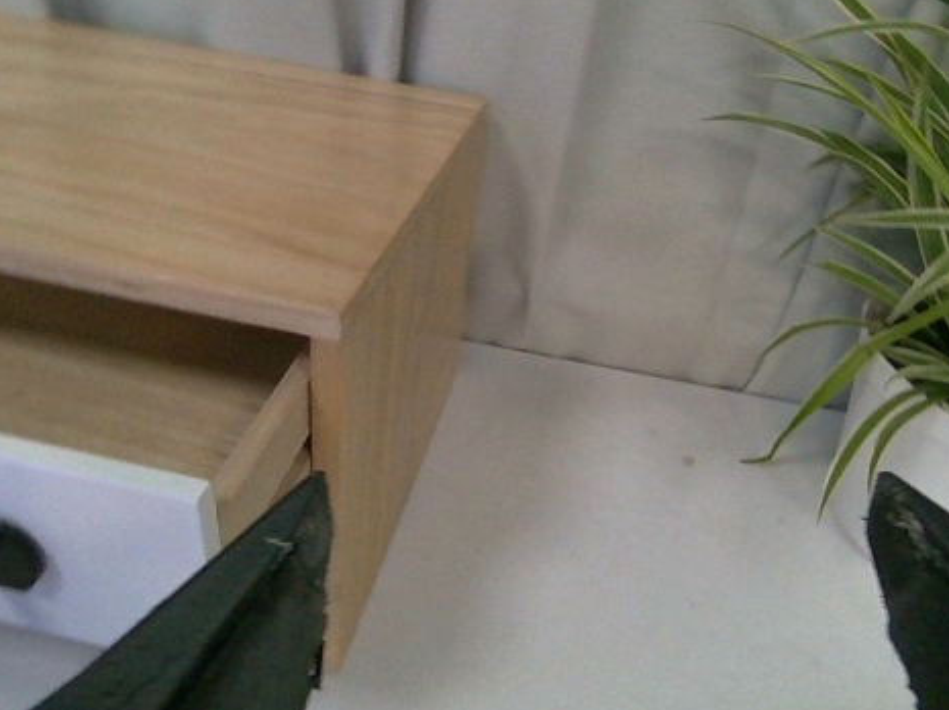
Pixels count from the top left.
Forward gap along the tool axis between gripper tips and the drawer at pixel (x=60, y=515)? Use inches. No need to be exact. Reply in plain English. Only counting the approach direction, the drawer at pixel (x=60, y=515) is forward of the fingertip plane by 4 inches.
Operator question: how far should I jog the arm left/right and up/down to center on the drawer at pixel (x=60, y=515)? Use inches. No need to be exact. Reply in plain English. Lining up the fingers on the drawer at pixel (x=60, y=515) means moving them 6 inches to the left and 4 inches down.
